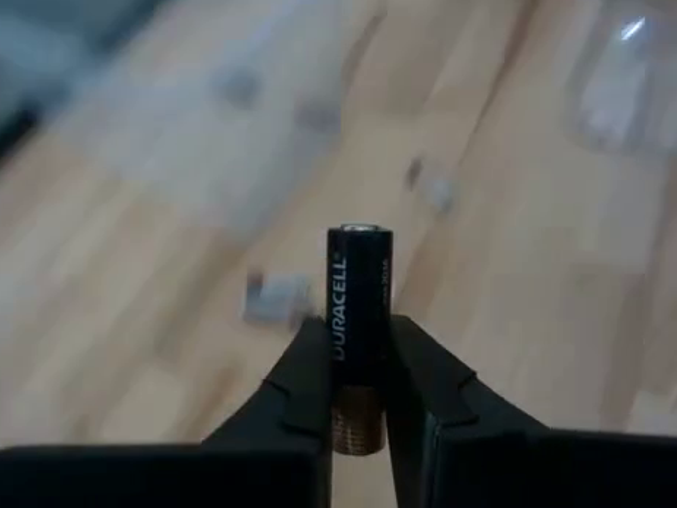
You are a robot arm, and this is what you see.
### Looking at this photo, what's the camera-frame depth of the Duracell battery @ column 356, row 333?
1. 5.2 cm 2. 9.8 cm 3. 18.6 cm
2. 9.8 cm

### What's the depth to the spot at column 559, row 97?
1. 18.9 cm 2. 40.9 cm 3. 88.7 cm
2. 40.9 cm

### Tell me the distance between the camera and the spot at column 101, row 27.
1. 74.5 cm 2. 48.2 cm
2. 48.2 cm

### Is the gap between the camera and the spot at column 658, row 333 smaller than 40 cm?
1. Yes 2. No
1. Yes

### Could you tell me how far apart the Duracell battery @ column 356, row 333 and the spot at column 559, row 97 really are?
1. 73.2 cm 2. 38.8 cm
2. 38.8 cm

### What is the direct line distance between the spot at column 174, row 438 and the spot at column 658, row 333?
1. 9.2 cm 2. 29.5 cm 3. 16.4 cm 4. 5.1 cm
2. 29.5 cm

